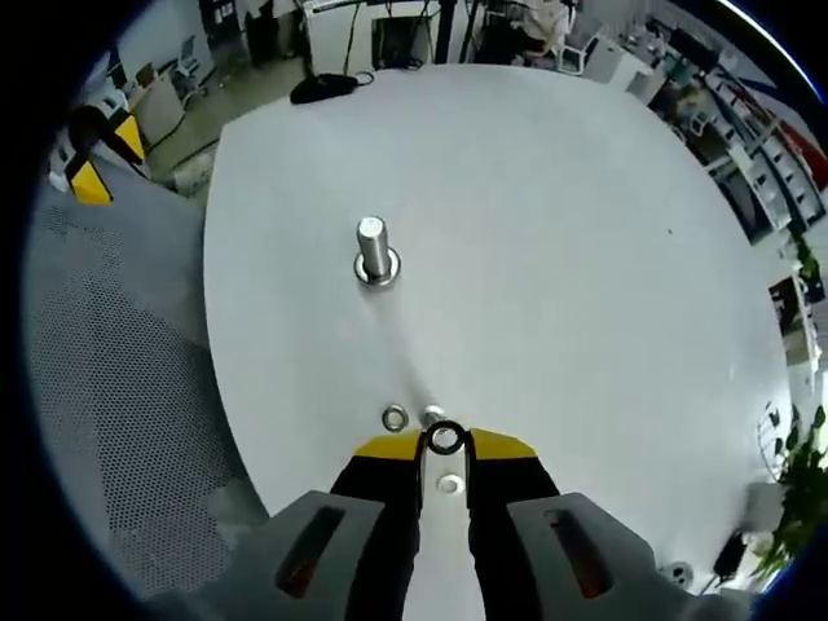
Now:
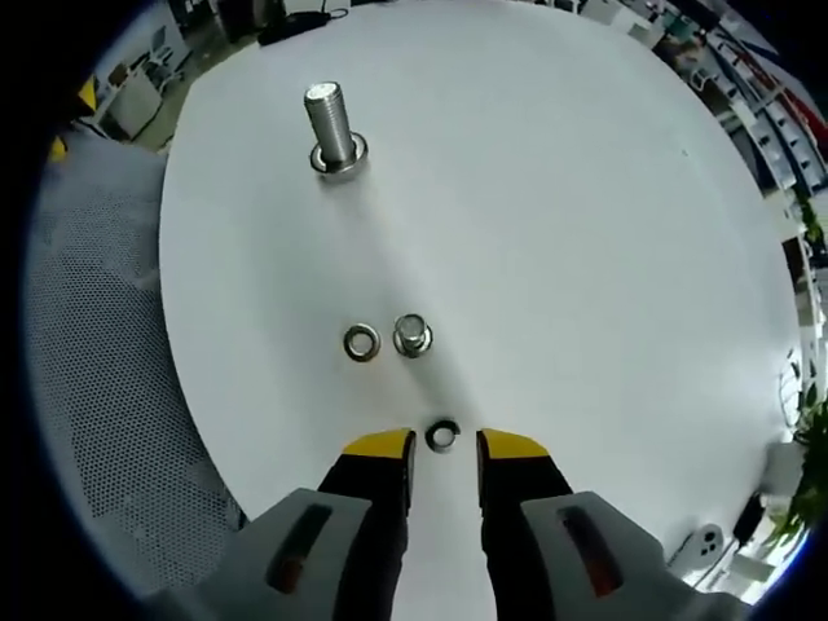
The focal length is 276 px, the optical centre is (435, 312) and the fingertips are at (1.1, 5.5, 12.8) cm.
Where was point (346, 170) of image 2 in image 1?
[384, 283]
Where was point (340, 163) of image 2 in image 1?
[379, 277]
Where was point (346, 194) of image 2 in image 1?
[382, 302]
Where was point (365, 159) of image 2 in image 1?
[399, 272]
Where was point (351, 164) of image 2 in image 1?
[388, 279]
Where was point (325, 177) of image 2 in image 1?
[365, 285]
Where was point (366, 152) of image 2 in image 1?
[400, 265]
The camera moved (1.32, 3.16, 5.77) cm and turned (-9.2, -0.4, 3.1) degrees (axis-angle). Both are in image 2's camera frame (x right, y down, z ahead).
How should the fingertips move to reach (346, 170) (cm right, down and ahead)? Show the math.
Match in image 1: (384, 283)
Lens distortion: too large to triangulate
Depth ≈ 13.9 cm
Right of the camera ≈ -5.2 cm
Down from the camera ≈ -8.3 cm
Offset = (right, down, depth) - fingertips = (-5.2, -8.3, 13.9) - (1.1, 5.5, 12.8) = (-6.3, -13.8, 1.1) cm
Would the fingertips close on that exact spot? no
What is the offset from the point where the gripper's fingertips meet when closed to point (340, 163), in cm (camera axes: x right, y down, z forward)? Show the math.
Match in image 1: (379, 277)
Lens distortion: too large to triangulate
Depth ≈ 13.7 cm
Right of the camera ≈ -5.5 cm
Down from the camera ≈ -8.7 cm
Offset = (right, down, depth) - fingertips = (-5.5, -8.7, 13.7) - (1.1, 5.5, 12.8) = (-6.6, -14.2, 0.9) cm
Would the fingertips close on that exact spot? no
